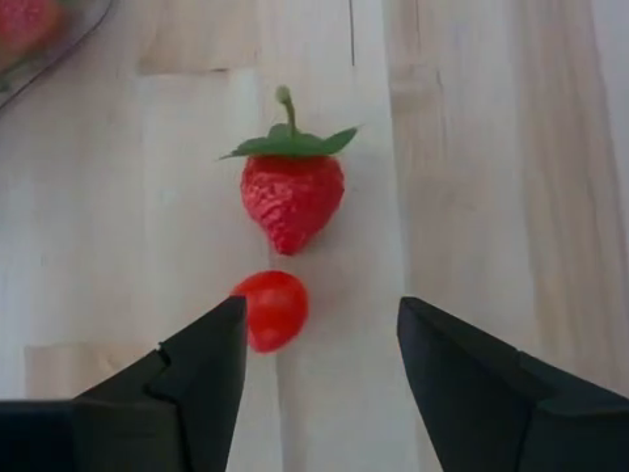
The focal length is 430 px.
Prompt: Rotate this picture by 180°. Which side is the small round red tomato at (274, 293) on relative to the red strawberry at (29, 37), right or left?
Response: left

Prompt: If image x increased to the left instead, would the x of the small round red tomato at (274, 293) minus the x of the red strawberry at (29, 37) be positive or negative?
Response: negative

